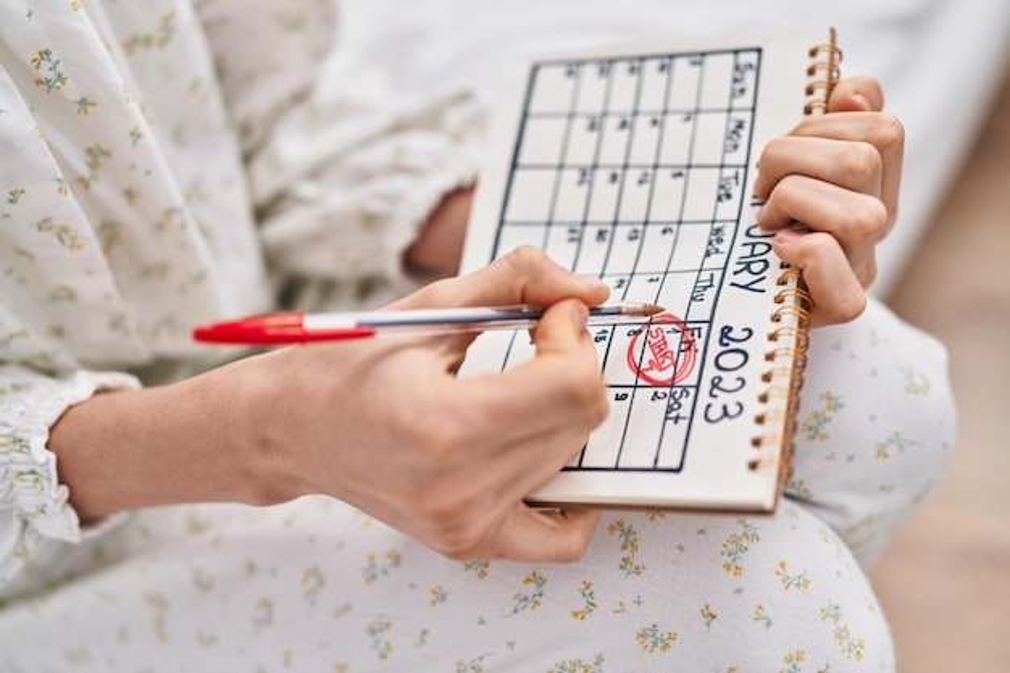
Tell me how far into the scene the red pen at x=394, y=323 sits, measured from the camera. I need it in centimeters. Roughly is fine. ~48 cm
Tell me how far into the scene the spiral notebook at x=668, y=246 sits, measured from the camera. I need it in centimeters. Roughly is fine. ~57 cm
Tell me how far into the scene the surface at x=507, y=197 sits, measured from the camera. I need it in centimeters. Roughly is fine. ~62 cm
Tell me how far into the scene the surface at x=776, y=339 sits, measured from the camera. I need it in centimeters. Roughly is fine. ~51 cm
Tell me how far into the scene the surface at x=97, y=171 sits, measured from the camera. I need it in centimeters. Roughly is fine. ~60 cm
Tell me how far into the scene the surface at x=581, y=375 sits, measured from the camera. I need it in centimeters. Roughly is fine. ~47 cm
